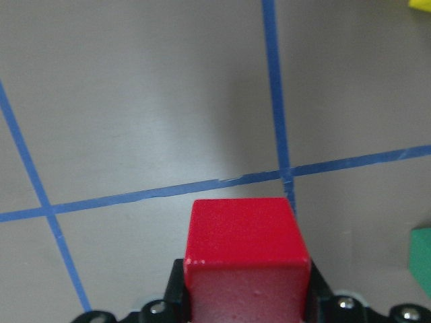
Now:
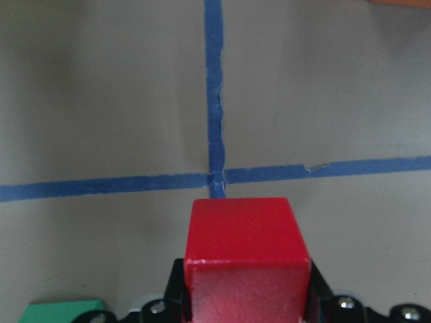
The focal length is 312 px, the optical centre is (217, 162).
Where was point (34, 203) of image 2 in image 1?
out of view
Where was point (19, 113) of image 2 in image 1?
out of view
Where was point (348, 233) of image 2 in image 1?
out of view
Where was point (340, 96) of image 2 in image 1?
out of view
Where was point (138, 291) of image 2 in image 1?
out of view
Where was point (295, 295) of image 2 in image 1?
moved
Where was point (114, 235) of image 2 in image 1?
out of view
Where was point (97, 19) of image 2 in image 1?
out of view
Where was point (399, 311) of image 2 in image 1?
on the gripper
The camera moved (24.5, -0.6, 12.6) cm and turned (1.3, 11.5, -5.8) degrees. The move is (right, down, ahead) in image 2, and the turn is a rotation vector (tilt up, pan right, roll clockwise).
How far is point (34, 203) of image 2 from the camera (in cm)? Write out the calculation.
Same point in image 1: out of view, so can't triangulate
Estimated depth ~ 18.4 cm
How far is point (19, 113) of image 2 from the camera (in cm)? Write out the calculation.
Same point in image 1: out of view, so can't triangulate
Estimated depth ~ 16.7 cm
